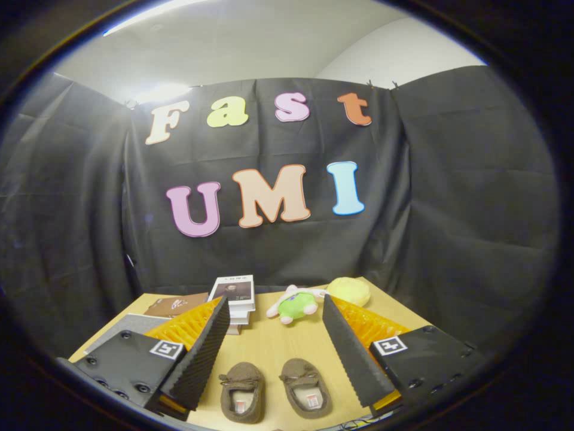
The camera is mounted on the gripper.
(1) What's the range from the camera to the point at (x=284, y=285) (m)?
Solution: I'd say 0.927 m.
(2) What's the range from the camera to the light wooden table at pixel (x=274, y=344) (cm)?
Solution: It's about 44.0 cm away.
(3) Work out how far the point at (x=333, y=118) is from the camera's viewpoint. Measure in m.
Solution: Around 0.940 m.
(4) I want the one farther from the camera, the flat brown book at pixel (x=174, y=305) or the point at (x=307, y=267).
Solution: The point at (x=307, y=267) sits farther back.
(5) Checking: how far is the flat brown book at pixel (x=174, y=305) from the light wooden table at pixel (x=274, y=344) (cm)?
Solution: Roughly 41.7 cm in a straight line.
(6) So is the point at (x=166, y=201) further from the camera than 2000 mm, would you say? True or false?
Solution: False.
